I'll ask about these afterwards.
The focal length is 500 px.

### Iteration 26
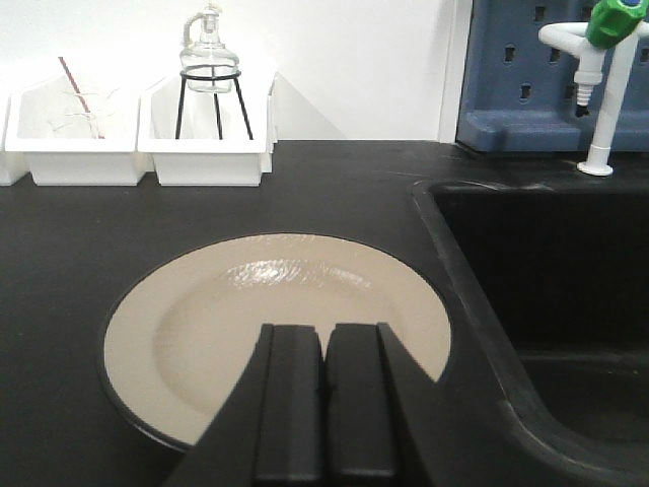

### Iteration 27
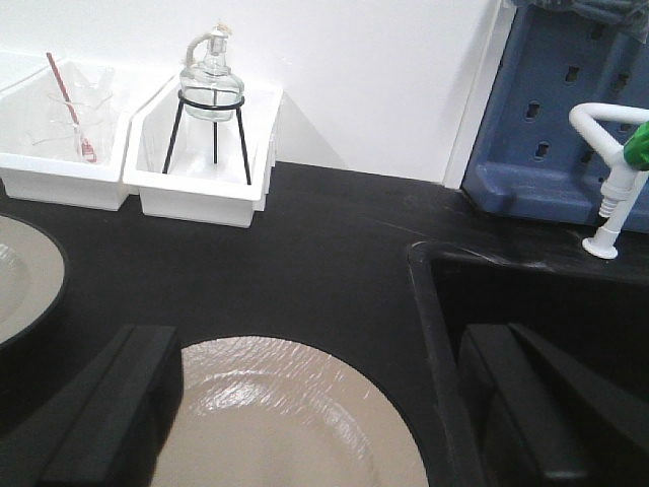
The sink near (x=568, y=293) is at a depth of 63 cm.
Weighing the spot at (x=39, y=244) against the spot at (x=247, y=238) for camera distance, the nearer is the spot at (x=39, y=244).
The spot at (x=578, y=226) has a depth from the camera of 71 cm.
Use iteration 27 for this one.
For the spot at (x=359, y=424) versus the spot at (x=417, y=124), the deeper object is the spot at (x=417, y=124).
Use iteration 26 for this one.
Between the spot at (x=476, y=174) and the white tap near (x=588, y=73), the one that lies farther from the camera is the spot at (x=476, y=174).
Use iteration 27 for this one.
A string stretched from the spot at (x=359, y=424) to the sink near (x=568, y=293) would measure 41 cm.
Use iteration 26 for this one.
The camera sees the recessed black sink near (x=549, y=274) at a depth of 70 cm.
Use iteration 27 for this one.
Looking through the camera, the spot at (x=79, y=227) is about 57 cm away.
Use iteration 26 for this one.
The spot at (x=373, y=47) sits 78 cm from the camera.
